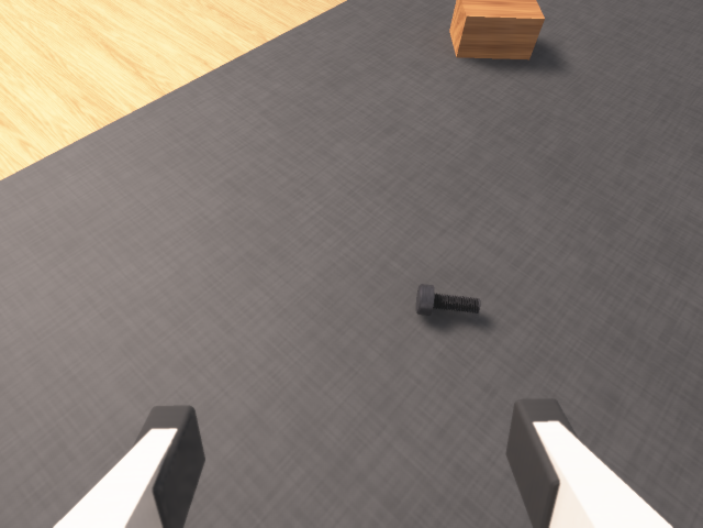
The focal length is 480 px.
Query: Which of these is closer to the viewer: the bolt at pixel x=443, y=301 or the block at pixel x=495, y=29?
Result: Between the bolt at pixel x=443, y=301 and the block at pixel x=495, y=29, the lens is nearest to the bolt.
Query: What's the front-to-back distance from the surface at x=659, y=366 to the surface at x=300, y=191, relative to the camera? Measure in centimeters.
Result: Measured from the camera, the surface at x=300, y=191 sits behind the surface at x=659, y=366 by 5.3 cm.
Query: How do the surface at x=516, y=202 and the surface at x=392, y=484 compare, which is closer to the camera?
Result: Looking at the surface at x=516, y=202 and the surface at x=392, y=484, what sits nearer the lens is the surface at x=392, y=484.
